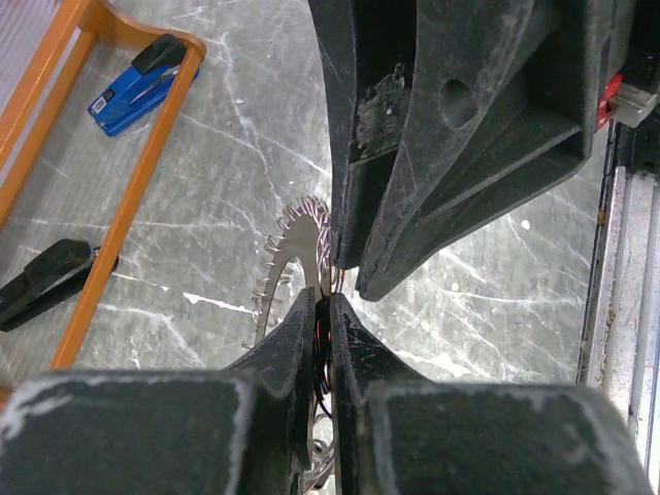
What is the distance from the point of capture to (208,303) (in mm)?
465

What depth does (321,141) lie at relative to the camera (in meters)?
0.503

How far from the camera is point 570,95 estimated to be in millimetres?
92

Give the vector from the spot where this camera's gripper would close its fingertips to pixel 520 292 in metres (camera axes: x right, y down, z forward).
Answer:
(0.203, 0.026, 0.281)

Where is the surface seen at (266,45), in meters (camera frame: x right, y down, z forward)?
(-0.086, -0.281, 0.551)

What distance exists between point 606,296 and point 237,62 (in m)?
0.532

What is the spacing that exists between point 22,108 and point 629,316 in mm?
625

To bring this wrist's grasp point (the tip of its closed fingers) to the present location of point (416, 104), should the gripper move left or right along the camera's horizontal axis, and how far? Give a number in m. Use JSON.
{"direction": "right", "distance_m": 0.017}

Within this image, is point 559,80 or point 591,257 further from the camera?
point 591,257

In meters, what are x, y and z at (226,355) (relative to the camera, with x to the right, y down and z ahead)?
(-0.114, 0.117, 0.448)

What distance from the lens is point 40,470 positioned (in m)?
0.029

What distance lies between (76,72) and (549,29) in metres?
0.655

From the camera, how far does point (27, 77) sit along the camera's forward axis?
0.377 meters

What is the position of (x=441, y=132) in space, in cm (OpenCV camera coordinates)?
(2.3, -2.4, 8.3)

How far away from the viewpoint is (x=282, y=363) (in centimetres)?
9.3

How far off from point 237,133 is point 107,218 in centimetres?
19.7

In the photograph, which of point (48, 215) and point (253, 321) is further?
point (48, 215)

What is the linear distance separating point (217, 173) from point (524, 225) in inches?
14.56

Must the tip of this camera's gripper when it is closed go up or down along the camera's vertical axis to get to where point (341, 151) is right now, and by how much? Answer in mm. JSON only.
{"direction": "up", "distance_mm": 47}

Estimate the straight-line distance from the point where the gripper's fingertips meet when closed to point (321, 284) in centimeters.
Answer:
0.8

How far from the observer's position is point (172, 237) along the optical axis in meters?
0.492

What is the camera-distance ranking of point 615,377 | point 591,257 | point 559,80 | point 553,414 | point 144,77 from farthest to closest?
point 144,77 > point 591,257 > point 615,377 > point 559,80 > point 553,414

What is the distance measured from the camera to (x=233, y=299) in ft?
1.519

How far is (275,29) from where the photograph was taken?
557 millimetres

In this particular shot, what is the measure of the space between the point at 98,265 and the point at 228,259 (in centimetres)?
14.9

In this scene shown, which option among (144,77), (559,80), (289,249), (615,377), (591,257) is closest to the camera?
(559,80)

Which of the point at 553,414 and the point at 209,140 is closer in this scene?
the point at 553,414
